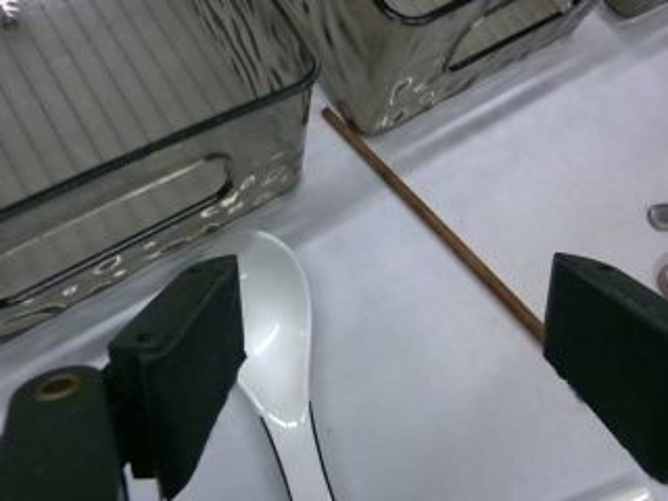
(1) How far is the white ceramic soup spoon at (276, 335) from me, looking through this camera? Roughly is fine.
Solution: about 0.18 meters
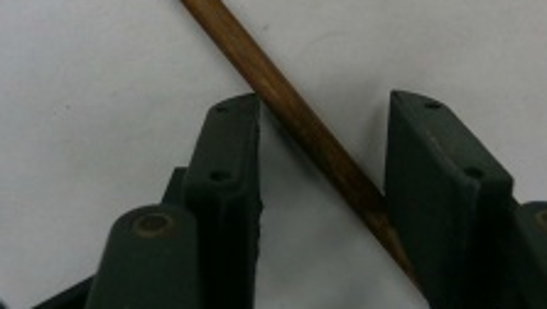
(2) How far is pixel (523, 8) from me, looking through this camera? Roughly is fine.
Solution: about 0.11 meters
